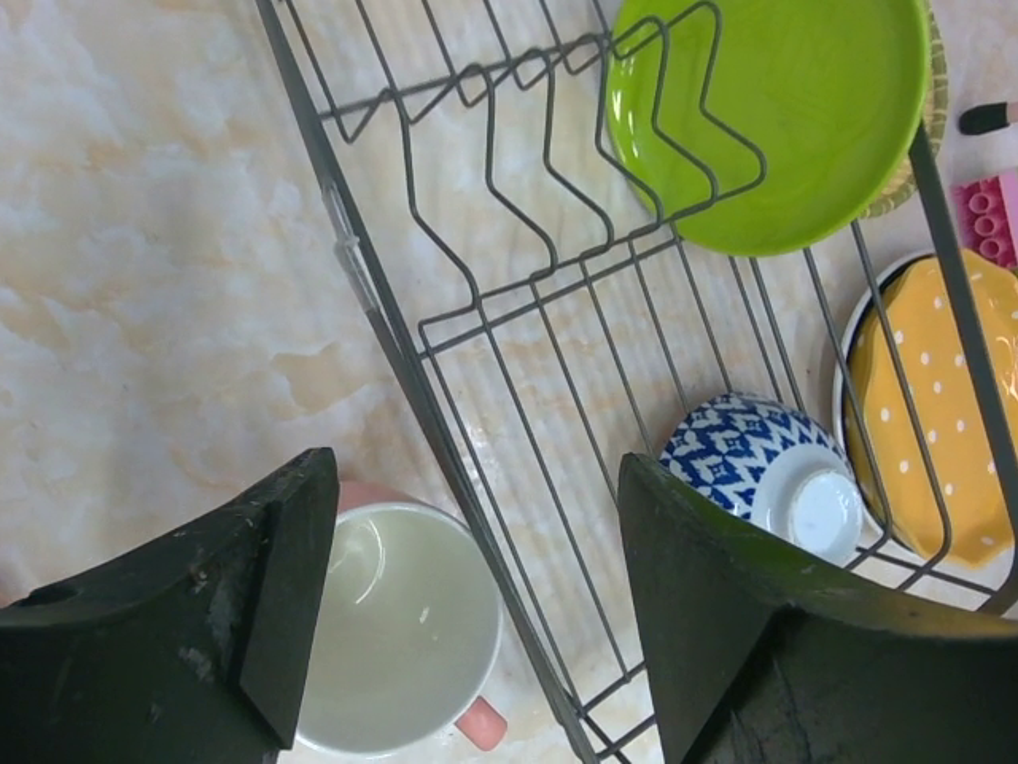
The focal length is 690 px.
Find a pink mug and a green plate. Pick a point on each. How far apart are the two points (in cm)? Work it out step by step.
Pink mug: pixel (412, 604), depth ≈ 26.7 cm
Green plate: pixel (805, 107), depth ≈ 28.9 cm
Offset in the image plane ≈ 26.1 cm
Depth offset = 28.9 − 26.7 = 2.2 cm
Distance = √(offset in the image plane² + depth offset²) = √(26.1² + 2.2²) = 26.2 cm
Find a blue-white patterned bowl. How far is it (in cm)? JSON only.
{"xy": [749, 449], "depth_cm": 32.7}
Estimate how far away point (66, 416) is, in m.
0.271
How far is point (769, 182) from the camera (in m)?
0.309
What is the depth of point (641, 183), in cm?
35.1
